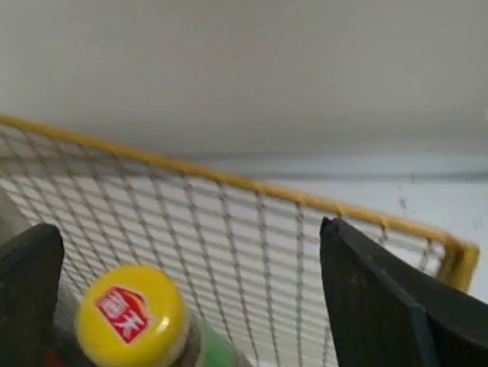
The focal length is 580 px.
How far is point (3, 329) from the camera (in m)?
0.109
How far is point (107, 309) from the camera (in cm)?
18.1
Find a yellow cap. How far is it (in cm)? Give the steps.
Pixel: (130, 315)
Endpoints: (82, 347), (182, 298)
Apparent size = √((182 − 82)² + (347 − 298)²) = 111 px
Real size ≈ 3.4 cm
Distance = focal length × real size ÷ apparent size = 580 × 3.4 ÷ 111 = 17.8 cm
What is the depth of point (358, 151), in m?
0.478
